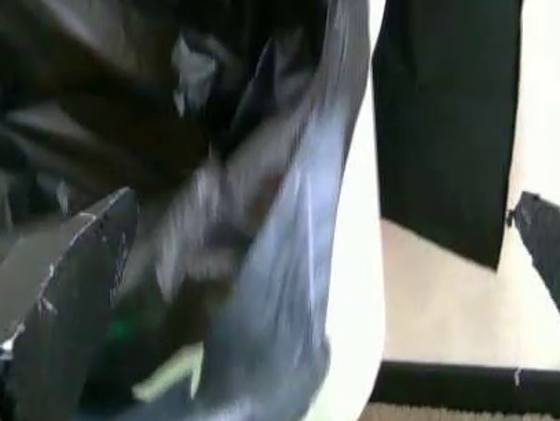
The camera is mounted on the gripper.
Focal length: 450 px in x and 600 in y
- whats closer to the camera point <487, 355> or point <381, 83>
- Point <381, 83> is closest.
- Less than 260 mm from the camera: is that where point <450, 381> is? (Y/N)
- N
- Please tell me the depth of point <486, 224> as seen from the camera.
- Its depth is about 384 mm.
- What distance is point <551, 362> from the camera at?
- Roughly 495 mm from the viewpoint.
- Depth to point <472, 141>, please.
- Close to 362 mm.
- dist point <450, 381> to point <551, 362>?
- 107 mm or so.
